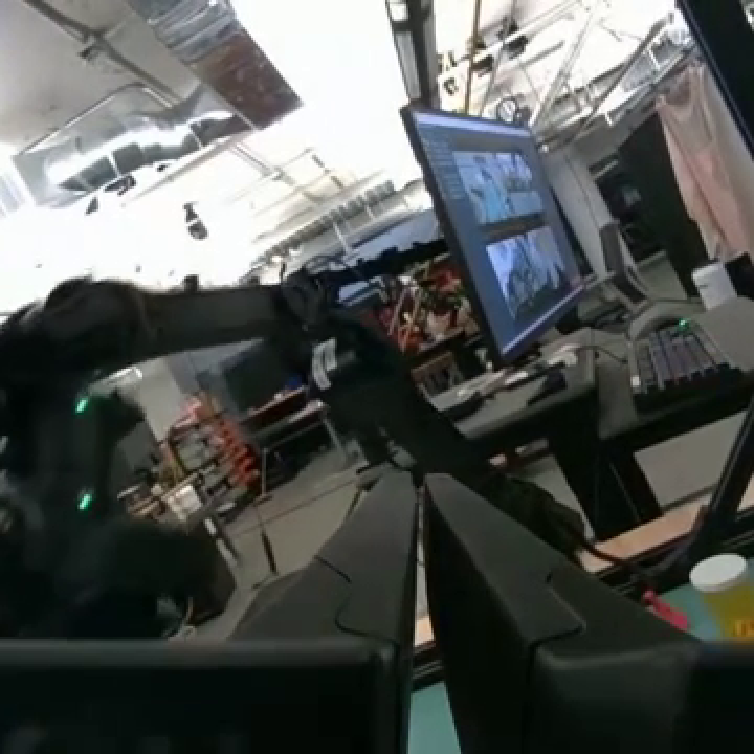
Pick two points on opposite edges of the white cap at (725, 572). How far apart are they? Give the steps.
True size ≈ 4.3 cm
Endpoints: (690, 572), (746, 572)
Size in pixels = 746 - 690 = 56 px
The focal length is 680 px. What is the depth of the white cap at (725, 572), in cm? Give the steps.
Distance from the camera = focal length * true size / size in pixels = 680 * 4.3 / 56 = 52.2 cm
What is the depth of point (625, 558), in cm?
74.1
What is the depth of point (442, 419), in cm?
61.5
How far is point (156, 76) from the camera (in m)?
3.605
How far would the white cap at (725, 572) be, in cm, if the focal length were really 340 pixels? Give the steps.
Distance from the camera = focal length * true size / size in pixels = 340 * 4.3 / 56 = 26.1 cm
